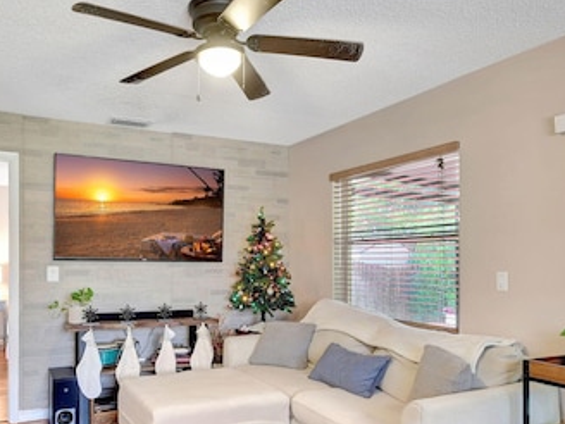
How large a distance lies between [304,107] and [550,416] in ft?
8.67

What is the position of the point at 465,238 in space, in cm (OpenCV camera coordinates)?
(120, 19, 348)

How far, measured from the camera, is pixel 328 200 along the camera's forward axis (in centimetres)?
484

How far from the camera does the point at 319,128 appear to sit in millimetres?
4747

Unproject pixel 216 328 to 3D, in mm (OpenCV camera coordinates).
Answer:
(-617, 1074, 4555)

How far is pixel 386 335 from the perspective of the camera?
3568 millimetres

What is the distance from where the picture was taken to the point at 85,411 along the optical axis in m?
3.82

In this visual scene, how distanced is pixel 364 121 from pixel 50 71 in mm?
2494

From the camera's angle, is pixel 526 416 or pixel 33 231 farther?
pixel 33 231

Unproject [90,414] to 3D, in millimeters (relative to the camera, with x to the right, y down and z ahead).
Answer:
(-1537, 1620, 3833)

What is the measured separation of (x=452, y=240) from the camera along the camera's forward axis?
364 centimetres

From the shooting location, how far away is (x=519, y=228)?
10.4ft

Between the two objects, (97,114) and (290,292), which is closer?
(97,114)

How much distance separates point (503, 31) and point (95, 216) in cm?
335

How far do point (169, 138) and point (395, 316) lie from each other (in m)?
2.60

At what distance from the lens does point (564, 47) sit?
2966 mm

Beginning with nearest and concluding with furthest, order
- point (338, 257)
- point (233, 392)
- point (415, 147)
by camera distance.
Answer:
point (233, 392), point (415, 147), point (338, 257)

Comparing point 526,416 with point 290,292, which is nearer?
point 526,416

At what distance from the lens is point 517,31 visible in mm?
2879

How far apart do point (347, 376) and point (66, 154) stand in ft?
9.67

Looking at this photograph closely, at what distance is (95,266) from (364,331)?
2370 millimetres

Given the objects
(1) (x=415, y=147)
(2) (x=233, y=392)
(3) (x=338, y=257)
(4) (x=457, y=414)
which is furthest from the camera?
(3) (x=338, y=257)

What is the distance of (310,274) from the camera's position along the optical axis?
504 cm
